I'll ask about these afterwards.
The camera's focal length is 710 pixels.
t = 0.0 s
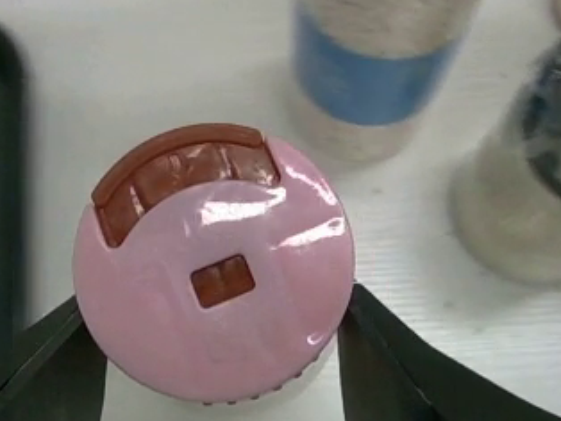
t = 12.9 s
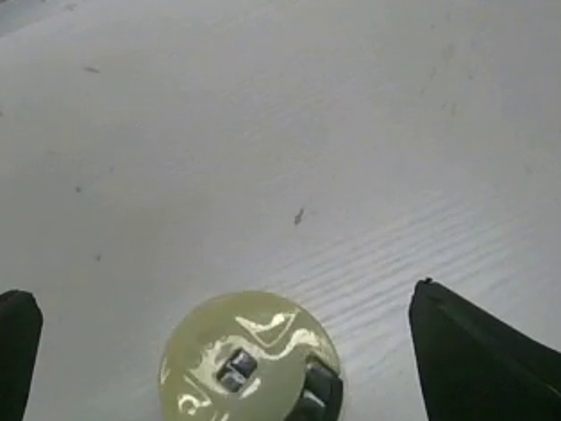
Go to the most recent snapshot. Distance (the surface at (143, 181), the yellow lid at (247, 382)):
14.9 centimetres.
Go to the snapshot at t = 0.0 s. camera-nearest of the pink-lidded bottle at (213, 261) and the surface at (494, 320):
The pink-lidded bottle at (213, 261).
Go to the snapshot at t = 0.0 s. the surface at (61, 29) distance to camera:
32.2 centimetres.
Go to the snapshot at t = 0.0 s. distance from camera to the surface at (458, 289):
28.8 centimetres.
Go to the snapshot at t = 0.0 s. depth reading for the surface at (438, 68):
22.9 centimetres.
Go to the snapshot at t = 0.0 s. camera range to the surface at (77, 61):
31.7 centimetres.
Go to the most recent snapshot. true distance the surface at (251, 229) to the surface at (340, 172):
4.6 centimetres.
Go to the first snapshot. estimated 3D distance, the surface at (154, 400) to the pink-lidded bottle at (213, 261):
17.6 centimetres.
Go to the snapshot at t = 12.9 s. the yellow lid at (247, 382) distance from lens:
17.7 centimetres.
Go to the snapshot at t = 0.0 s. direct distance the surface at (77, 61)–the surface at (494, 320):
21.3 centimetres.
